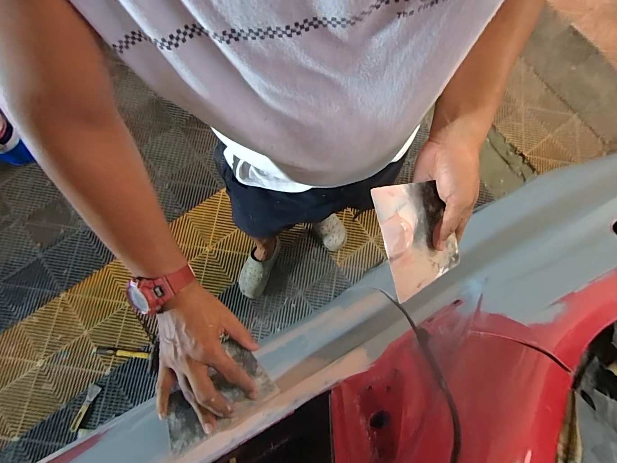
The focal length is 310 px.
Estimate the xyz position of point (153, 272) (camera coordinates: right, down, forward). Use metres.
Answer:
(-0.192, 0.050, 0.385)

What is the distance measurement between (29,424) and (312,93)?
1.663 meters

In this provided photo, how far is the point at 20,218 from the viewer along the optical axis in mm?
1380

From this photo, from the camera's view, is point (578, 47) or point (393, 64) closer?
point (393, 64)

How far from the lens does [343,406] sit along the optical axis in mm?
373

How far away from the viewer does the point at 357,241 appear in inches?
56.14

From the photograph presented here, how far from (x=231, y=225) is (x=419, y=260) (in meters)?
1.147

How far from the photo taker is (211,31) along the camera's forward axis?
8.81 inches

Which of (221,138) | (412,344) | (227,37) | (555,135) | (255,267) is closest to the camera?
(227,37)

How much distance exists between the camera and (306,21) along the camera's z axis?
0.722ft

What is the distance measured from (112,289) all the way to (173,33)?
139.5cm

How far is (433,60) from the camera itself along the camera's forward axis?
0.871 ft

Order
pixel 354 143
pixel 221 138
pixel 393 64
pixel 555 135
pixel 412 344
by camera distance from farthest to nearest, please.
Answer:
pixel 555 135
pixel 221 138
pixel 412 344
pixel 354 143
pixel 393 64

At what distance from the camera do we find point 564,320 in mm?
335

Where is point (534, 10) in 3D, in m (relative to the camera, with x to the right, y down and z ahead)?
(0.242, -0.236, 0.333)

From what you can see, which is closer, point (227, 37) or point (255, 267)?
point (227, 37)

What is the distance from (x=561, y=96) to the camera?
64.43 inches

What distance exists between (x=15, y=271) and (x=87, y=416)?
0.696m

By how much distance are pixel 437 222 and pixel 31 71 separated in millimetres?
418

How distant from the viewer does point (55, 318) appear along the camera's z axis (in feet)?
4.271

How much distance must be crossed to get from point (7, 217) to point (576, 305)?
1947mm

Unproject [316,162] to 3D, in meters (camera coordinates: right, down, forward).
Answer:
(0.010, -0.085, 0.384)
